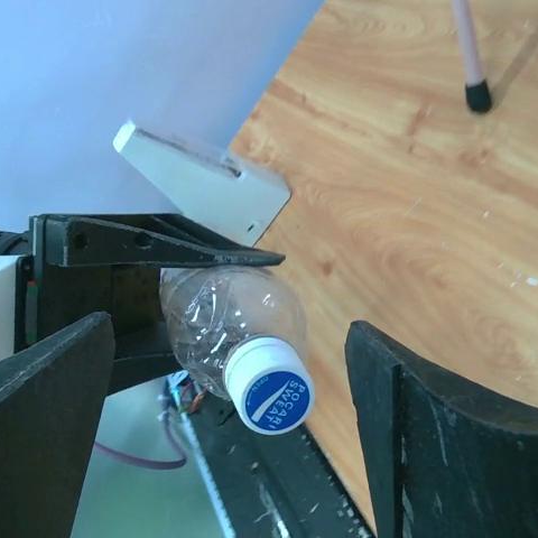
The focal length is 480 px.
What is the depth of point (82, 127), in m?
0.690
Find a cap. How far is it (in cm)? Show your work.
Pixel: (270, 387)
Edges: (246, 340), (291, 429)
Apparent span = sqrt((291 - 246)^2 + (429 - 340)^2) = 100 px
Actual span: about 3.6 cm
Distance = focal length * actual span / apparent span = 480 * 3.6 / 100 = 17.3 cm
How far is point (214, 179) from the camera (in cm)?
55.1
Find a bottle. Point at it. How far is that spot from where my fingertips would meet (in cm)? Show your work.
Where the fingertips would meet: at (228, 324), depth: about 14.9 cm
Bottle: at (233, 313), depth: about 20.8 cm
Ahead = object depth - fingertip depth = 20.8 - 14.9 = 5.9 cm
Right of the fingertips: about 0.0 cm
Down from the fingertips: about 0.2 cm
Total distance = sqrt(ahead^2 + right^2 + down^2) = sqrt(5.9^2 + 0.0^2 + 0.2^2) = 5.9 cm
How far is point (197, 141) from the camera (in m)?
0.573
